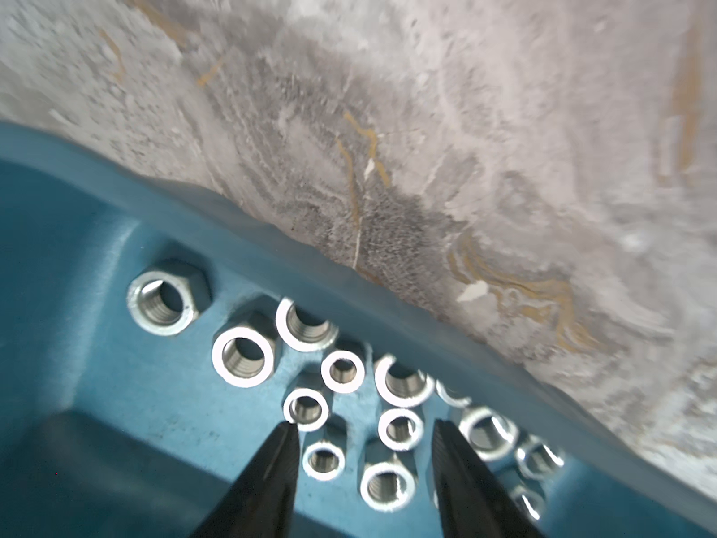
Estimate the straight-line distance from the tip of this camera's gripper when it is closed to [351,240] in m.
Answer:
0.06

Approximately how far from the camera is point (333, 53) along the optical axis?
10.4 cm

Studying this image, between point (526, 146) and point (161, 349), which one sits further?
point (161, 349)

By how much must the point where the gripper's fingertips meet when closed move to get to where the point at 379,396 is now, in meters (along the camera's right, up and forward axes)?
(0.005, -0.003, 0.036)

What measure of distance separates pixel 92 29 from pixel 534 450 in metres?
0.23

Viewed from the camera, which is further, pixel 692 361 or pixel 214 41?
pixel 692 361

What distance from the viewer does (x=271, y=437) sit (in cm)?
8.4

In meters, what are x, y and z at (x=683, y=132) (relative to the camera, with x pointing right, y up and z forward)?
(0.119, 0.046, 0.105)

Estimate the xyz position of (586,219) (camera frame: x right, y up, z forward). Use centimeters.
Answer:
(8.9, 1.8, 11.4)

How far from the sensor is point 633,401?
0.13 metres

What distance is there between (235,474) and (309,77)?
163 millimetres

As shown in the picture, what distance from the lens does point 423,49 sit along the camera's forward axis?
0.335 feet

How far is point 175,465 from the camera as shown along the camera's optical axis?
141 mm

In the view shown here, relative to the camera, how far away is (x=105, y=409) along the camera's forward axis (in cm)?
13.7

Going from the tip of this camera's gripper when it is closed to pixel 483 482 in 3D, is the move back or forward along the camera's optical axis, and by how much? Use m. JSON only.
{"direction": "back", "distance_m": 0.030}

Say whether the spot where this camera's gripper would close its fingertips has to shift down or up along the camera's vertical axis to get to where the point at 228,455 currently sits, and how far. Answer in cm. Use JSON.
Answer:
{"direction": "down", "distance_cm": 3.1}

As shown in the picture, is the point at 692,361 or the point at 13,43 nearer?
the point at 13,43

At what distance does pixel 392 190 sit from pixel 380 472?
0.12 m

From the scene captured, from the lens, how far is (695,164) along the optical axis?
0.11m

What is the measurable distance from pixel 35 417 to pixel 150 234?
3.45 inches

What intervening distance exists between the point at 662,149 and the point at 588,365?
8.4cm

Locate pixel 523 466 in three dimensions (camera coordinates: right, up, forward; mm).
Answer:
(72, -80, 130)

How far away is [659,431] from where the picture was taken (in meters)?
0.14

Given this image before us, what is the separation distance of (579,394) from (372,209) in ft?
0.39

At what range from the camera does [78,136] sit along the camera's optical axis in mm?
113
